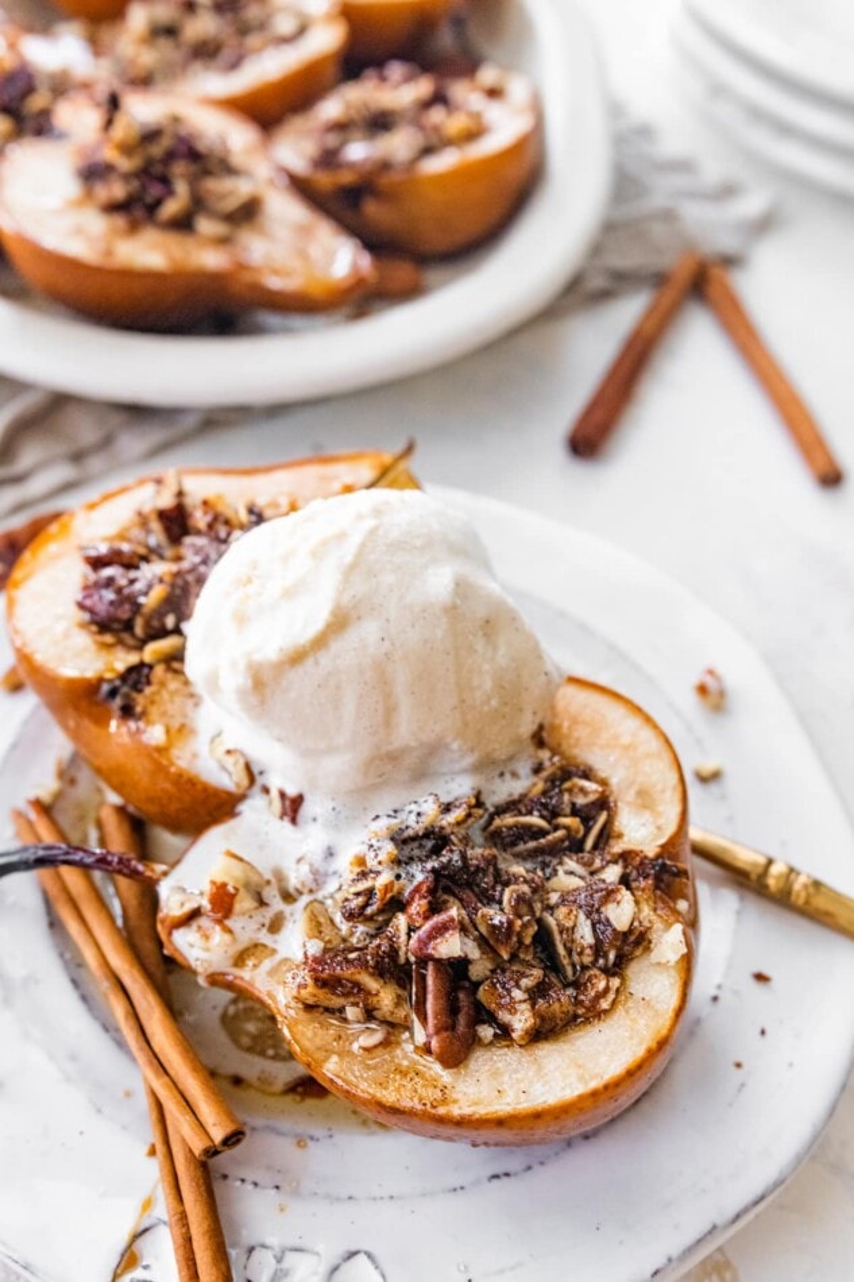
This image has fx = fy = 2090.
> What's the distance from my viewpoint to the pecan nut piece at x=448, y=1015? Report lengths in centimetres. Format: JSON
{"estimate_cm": 33.5}
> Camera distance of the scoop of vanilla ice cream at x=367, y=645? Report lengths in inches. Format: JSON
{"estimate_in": 14.0}
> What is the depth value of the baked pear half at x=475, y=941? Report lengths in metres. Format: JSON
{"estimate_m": 0.338}
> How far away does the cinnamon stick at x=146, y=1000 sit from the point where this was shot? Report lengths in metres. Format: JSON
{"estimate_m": 0.362}
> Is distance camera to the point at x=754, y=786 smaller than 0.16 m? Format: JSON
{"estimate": false}
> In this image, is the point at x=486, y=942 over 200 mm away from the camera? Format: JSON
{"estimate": true}
